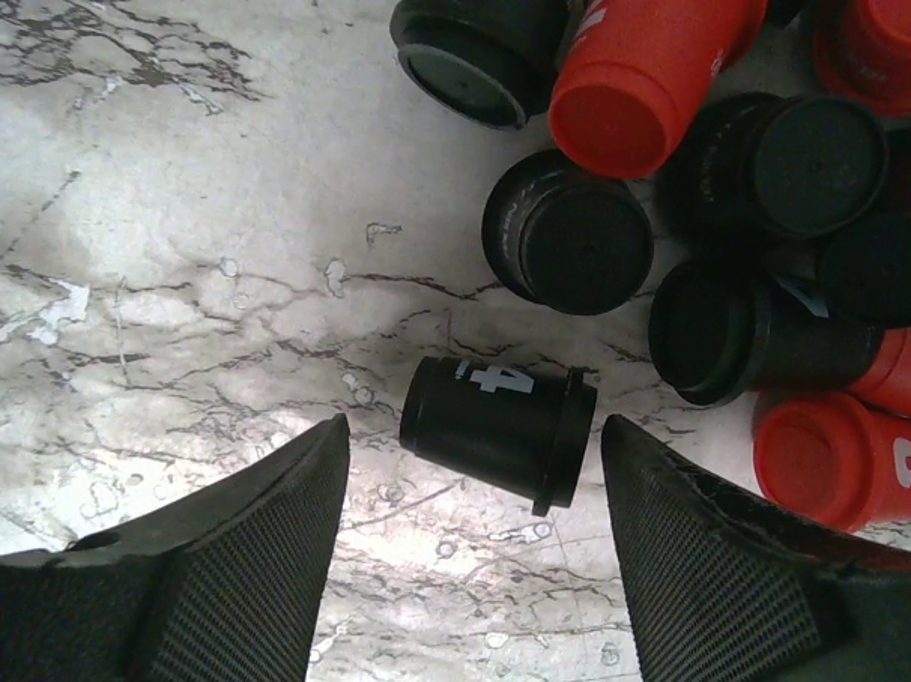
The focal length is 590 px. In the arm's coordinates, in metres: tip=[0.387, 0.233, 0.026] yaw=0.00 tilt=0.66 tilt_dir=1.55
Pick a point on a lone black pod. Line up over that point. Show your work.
Lone black pod: at (499, 428)
Going straight down, the gripper lands at: (461, 435)
Offset right in the picture ~ 0.009 m
Offset up in the picture ~ 0.006 m
Picture right, in the arm's axes = (cos(yaw), sin(yaw)) = (cos(0.00), sin(0.00)) = (1.000, 0.000)
Picture up, in the arm's axes = (-sin(yaw), cos(yaw)) = (0.000, 1.000)
Move = offset right * picture right + offset up * picture up = 0.009 * (1.000, 0.000) + 0.006 * (0.000, 1.000) = (0.009, 0.006) m
Goal = tip + move = (0.387, 0.233) + (0.009, 0.006) = (0.396, 0.239) m
Distance to move = sqrt(0.009**2 + 0.006**2) = 0.011 m
Lined up before the move (within 0.02 m)? 0.011 < 0.02, so yes
